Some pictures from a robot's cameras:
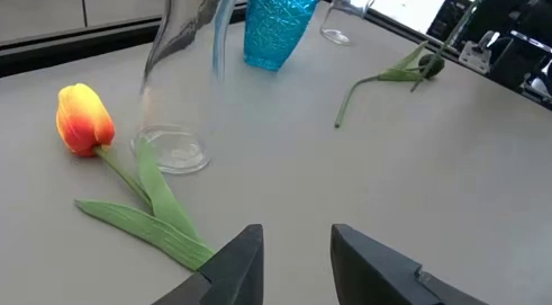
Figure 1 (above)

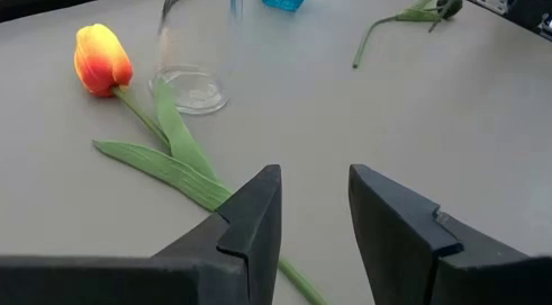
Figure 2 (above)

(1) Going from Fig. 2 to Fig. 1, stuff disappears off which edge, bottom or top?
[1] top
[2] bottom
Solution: [2] bottom
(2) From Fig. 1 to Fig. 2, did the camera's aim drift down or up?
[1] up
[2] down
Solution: [2] down
